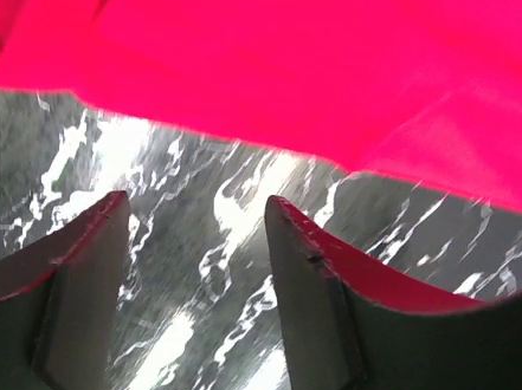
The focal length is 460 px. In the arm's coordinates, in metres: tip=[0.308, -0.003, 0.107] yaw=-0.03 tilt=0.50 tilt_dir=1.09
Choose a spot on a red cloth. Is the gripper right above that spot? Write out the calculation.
Red cloth: at (368, 13)
Where the gripper would land: (156, 109)
Error right in the image ≈ 0.109 m
Error up in the image ≈ 0.046 m
Image right, in the arm's axes = (cos(yaw), sin(yaw)) = (cos(-0.03), sin(-0.03)) = (1.000, -0.030)
Image up, in the arm's axes = (-sin(yaw), cos(yaw)) = (0.030, 1.000)
Move = error right · image right + error up · image up = 0.109 · (1.000, -0.030) + 0.046 · (0.030, 1.000) = (0.110, 0.043) m
Goal = tip + move = (0.308, -0.003) + (0.110, 0.043) = (0.418, 0.040) m
Distance to move = √(0.110² + 0.043²) = 0.118 m
Lined up (within 0.02 m)? 0.118 ≥ 0.02, so no
